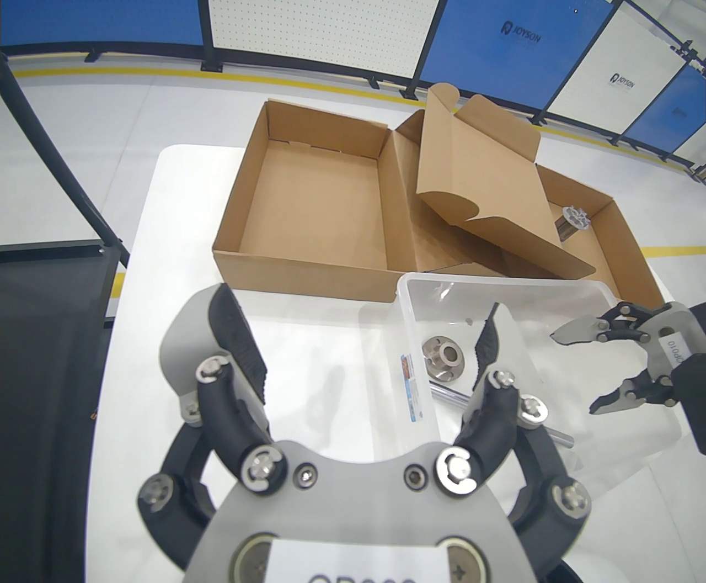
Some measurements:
[request] Let me check the distance from pixel (90, 101) to pixel (304, 19). Give it in inches. Digits only.
[reply] 51.6
[request] Let me check the distance from pixel (584, 313) to pixel (268, 187). Give it in inches. Digits only.
[reply] 19.6
[request] Let me check the distance from pixel (139, 131) to pixel (233, 212). Give it in inches. Digits only.
[reply] 60.0
[request] Less than 30 inches from the camera: is that where pixel (90, 101) is? (yes/no)
[reply] no
[request] Nearer to camera: pixel (268, 187), or pixel (304, 19)?
[reply] pixel (268, 187)
[request] From this vantage point, how far off is pixel (584, 313)? Give it in inches. Digits only.
[reply] 13.9
[request] What's the distance from my viewpoint to pixel (233, 212)? Give it in inches. Digits only.
[reply] 12.5
